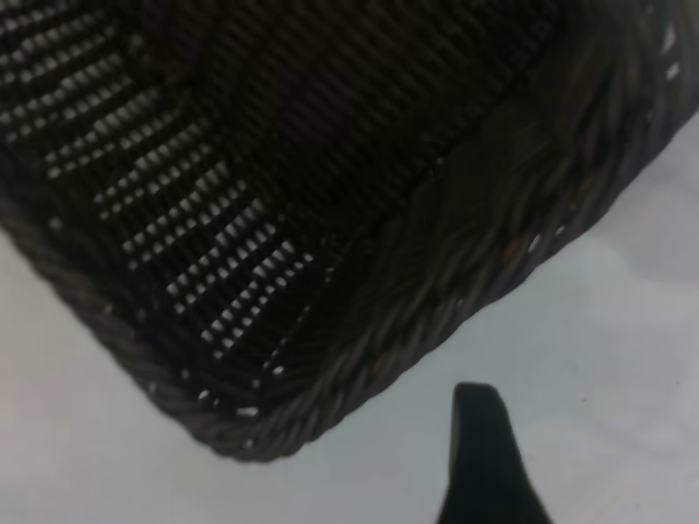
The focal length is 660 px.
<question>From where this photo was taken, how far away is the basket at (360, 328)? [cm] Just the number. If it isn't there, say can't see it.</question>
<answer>17.2</answer>
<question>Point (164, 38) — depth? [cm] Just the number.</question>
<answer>27.8</answer>
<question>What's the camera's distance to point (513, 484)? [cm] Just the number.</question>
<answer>9.1</answer>
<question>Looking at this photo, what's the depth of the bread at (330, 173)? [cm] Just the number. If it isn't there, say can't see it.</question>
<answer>can't see it</answer>
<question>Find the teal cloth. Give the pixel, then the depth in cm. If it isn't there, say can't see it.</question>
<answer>can't see it</answer>
